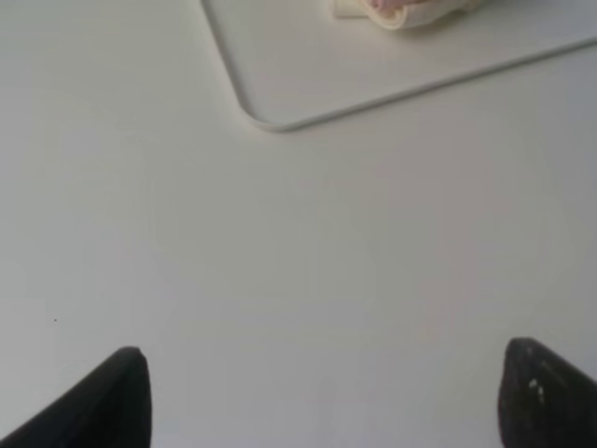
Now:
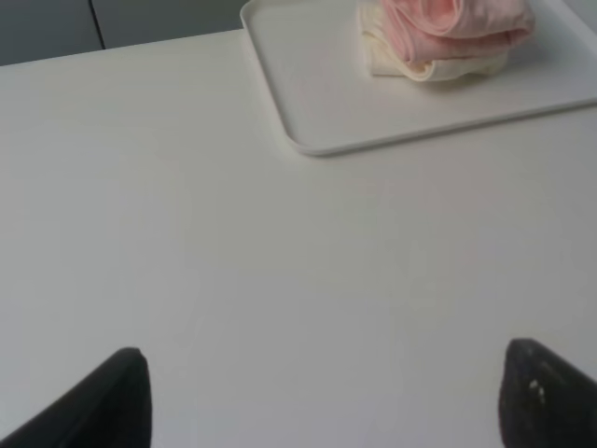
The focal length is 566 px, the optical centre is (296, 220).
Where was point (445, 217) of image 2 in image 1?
[419, 200]
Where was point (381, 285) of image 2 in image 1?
[351, 287]
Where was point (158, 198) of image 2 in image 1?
[103, 196]
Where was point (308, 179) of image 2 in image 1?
[269, 162]
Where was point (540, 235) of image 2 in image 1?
[518, 215]
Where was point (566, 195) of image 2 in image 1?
[547, 163]
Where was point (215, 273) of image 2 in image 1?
[174, 287]
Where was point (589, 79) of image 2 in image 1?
[577, 11]
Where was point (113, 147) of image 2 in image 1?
[46, 133]
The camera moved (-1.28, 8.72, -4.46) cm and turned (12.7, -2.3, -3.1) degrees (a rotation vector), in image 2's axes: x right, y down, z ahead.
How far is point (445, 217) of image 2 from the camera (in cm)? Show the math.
Match in image 1: (419, 200)
Lens distortion: small
Corrected for the turn = (419, 200) rotated by (-12.7, 2.3, 3.1) degrees = (443, 335)
Shift in y = 335 - 217 = 118 px
Pixels from centre = 335 - 220 = 115 px
Depth = (focal length × move down - pixels from centre × move ahead) / shift = (566 × 8.72 - 115 × (-4.46)) / 118 = (4935.52 - (-512.9)) / 118 = 5448.42 / 118 = 46.2 cm
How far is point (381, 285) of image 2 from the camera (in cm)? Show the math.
Match in image 1: (351, 287)
Lens distortion: small
Corrected for the turn = (351, 287) rotated by (-12.7, 2.3, 3.1) degrees = (370, 424)
Shift in y = 424 - 285 = 139 px
Pixels from centre = 424 - 220 = 204 px
Depth = (focal length × move down - pixels from centre × move ahead) / shift = (566 × 8.72 - 204 × (-4.46)) / 139 = (4935.52 - (-909.84)) / 139 = 5845.36 / 139 = 42.1 cm
